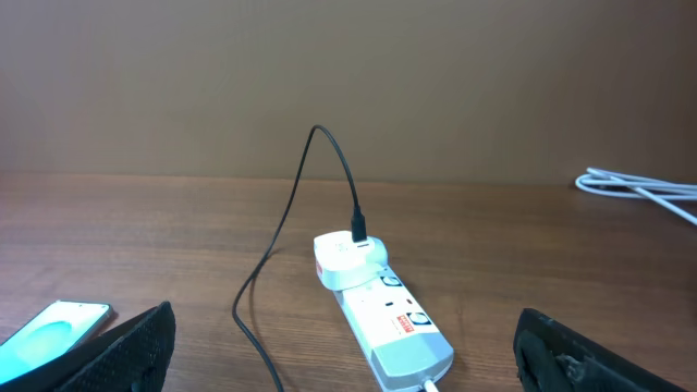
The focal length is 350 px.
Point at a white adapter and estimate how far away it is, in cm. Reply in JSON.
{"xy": [405, 346], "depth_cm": 28.3}
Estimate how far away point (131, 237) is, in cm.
48.5
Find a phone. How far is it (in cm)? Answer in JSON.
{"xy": [69, 321], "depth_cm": 33.3}
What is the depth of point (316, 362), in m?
0.301
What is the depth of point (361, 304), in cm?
32.7
